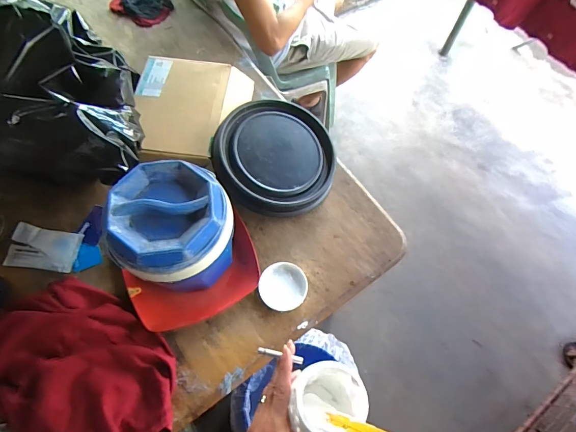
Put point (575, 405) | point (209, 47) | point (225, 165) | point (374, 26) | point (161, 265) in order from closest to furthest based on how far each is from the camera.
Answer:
point (161, 265) → point (225, 165) → point (209, 47) → point (575, 405) → point (374, 26)

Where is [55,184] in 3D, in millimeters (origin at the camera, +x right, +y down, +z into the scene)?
(-452, -62, 671)

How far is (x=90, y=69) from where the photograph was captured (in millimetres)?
648

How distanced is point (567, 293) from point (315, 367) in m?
1.460

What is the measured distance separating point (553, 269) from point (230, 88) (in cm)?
145.1

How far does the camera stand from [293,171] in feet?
2.364

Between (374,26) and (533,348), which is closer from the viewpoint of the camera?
(533,348)

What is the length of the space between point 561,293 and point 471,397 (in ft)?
1.988

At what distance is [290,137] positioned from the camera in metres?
0.746

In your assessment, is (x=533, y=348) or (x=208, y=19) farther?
(x=533, y=348)

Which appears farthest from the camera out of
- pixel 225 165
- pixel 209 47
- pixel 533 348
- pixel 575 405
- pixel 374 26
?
pixel 374 26

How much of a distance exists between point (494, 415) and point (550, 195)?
959 mm

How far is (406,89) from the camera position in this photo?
178.6cm

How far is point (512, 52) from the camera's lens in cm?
189.7

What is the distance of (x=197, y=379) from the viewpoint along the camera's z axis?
0.610m

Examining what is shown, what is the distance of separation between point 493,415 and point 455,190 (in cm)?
86.4

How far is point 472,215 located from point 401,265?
0.417 metres

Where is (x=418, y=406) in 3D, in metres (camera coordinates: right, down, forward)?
(0.447, 0.651, 1.177)

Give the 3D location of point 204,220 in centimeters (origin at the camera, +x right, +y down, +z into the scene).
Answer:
(-12.0, 0.7, 49.5)

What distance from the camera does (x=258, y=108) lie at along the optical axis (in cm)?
75.3

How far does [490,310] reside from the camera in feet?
4.424

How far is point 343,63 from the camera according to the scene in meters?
1.375
